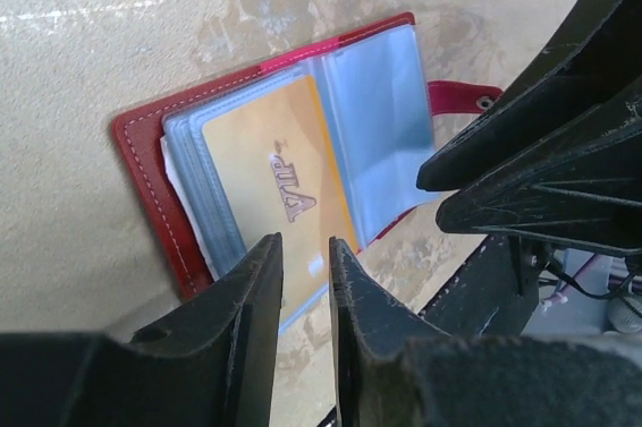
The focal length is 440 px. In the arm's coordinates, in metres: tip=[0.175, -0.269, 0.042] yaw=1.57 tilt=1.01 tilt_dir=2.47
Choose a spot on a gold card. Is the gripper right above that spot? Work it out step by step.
Gold card: at (269, 146)
Spot straight below the gripper: (264, 234)
Gap right in the picture ≈ 0.002 m
Gap up in the picture ≈ 0.032 m
Picture right, in the arm's axes = (cos(yaw), sin(yaw)) = (cos(1.57), sin(1.57)) = (0.001, 1.000)
Picture up, in the arm's axes = (-sin(yaw), cos(yaw)) = (-1.000, 0.001)
Move = gap right × picture right + gap up × picture up = 0.002 × (0.001, 1.000) + 0.032 × (-1.000, 0.001) = (-0.032, 0.002) m
New position = tip + move = (0.175, -0.269) + (-0.032, 0.002) = (0.143, -0.267) m
Distance to move = √((-0.032)² + 0.002²) = 0.032 m
Lined up (within 0.02 m)? 0.032 ≥ 0.02, so no
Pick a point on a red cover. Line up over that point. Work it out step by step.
Red cover: at (137, 130)
Spot straight below the gripper: (264, 234)
Gap right in the picture ≈ -0.042 m
Gap up in the picture ≈ 0.039 m
Picture right, in the arm's axes = (cos(yaw), sin(yaw)) = (cos(1.57), sin(1.57)) = (0.001, 1.000)
Picture up, in the arm's axes = (-sin(yaw), cos(yaw)) = (-1.000, 0.001)
Move = gap right × picture right + gap up × picture up = -0.042 × (0.001, 1.000) + 0.039 × (-1.000, 0.001) = (-0.039, -0.042) m
New position = tip + move = (0.175, -0.269) + (-0.039, -0.042) = (0.136, -0.311) m
Distance to move = √((-0.039)² + (-0.042)²) = 0.057 m
Already lined up (within 0.02 m)? 0.057 ≥ 0.02, so no
